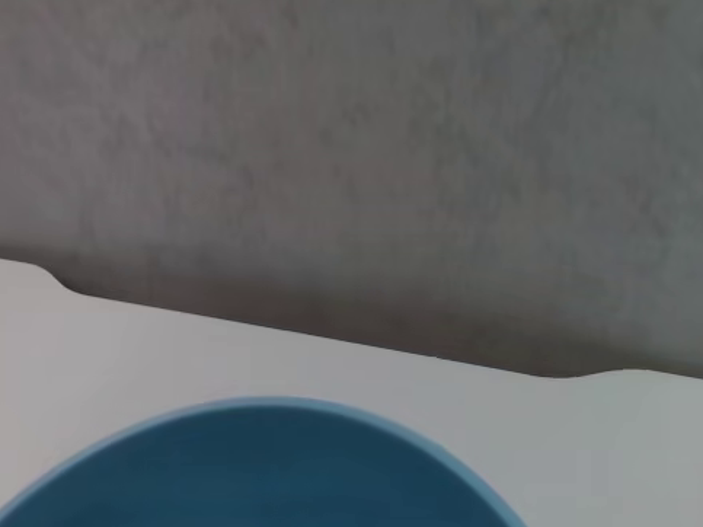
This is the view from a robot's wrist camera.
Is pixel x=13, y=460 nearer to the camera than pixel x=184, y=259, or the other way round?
pixel x=13, y=460
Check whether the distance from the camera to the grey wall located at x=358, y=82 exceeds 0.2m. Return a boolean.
True
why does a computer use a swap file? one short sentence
It lets the system move less-used memory pages to disk when RAM runs low.
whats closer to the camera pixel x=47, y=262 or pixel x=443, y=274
pixel x=443, y=274
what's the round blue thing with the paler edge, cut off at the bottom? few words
Looks like a bowl or plate
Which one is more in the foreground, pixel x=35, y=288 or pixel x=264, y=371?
pixel x=264, y=371
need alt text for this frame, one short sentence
A round blue dish sits partly in view on a white surface, with a mottled grey area beyond its edge.
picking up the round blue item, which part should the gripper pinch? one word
Rim
